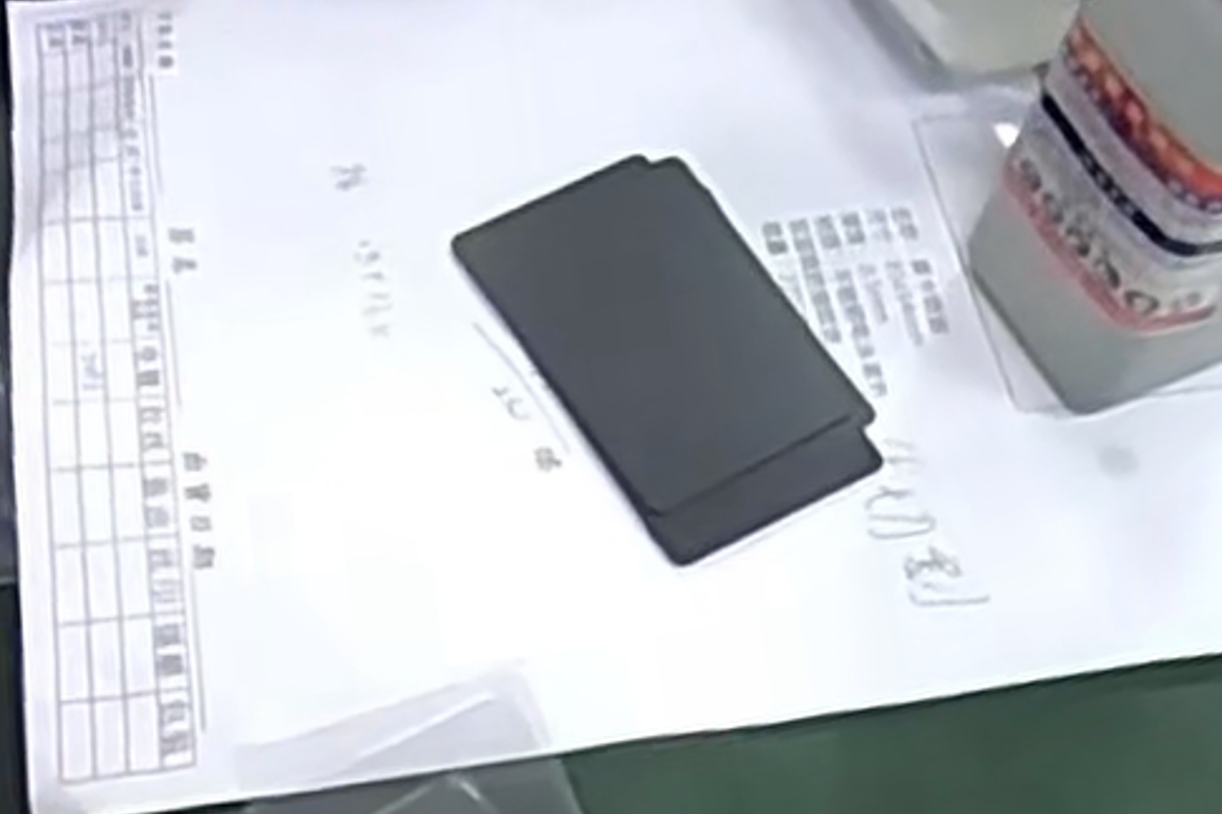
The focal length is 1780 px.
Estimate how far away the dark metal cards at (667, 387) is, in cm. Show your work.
Opposite edges: (559, 187), (792, 515)
Real size ≈ 8.9 cm
Size in the image = sqrt((792 - 559)^2 + (515 - 187)^2) = 402 px
Distance = focal length * real size / size in the image = 1780 * 8.9 / 402 = 39.4 cm
